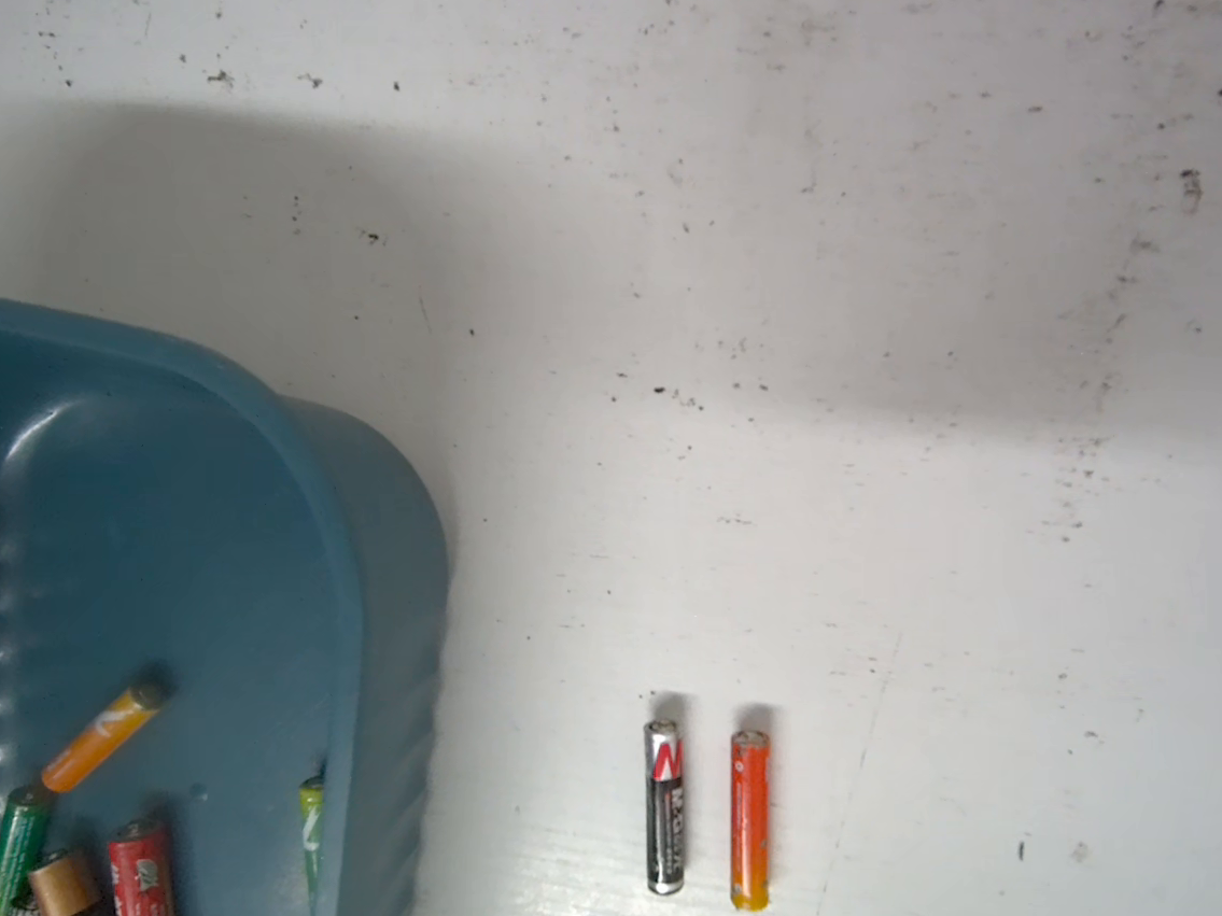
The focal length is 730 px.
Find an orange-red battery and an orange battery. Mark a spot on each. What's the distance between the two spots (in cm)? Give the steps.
Orange-red battery: at (140, 853), depth ≈ 21.1 cm
Orange battery: at (132, 708), depth ≈ 20.8 cm
Gap across the image ≈ 4.0 cm
Depth gap = 21.1 - 20.8 = 0.3 cm
Distance = √(gap across the image² + depth gap²) = √(4.0² + 0.3²) = 4.0 cm
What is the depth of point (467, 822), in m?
0.206
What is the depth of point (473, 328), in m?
0.190
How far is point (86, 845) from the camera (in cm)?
22.3
